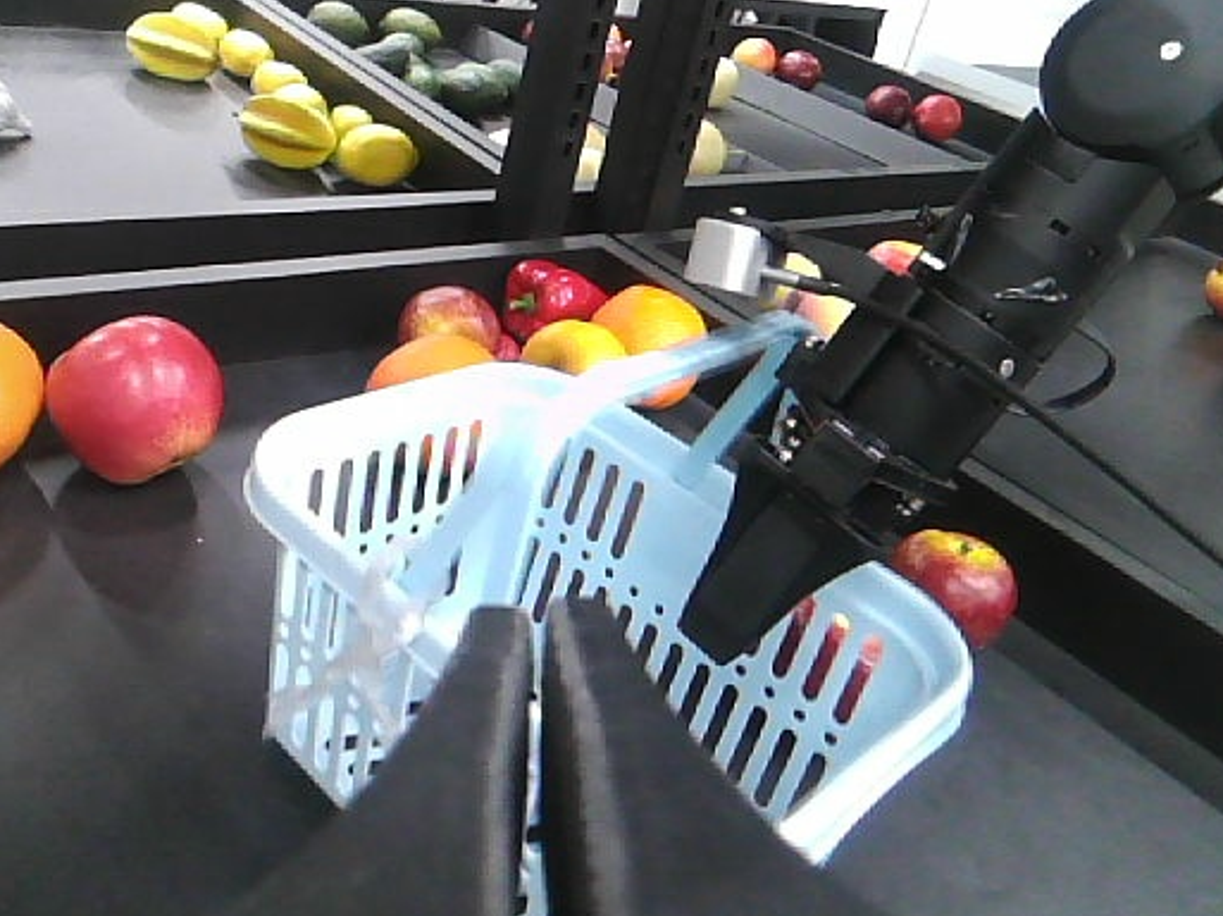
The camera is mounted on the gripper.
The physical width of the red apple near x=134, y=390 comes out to 9 centimeters.
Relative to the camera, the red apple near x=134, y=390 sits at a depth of 65 centimeters.
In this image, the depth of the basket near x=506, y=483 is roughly 39 centimeters.
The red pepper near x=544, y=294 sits 94 centimeters from the camera.
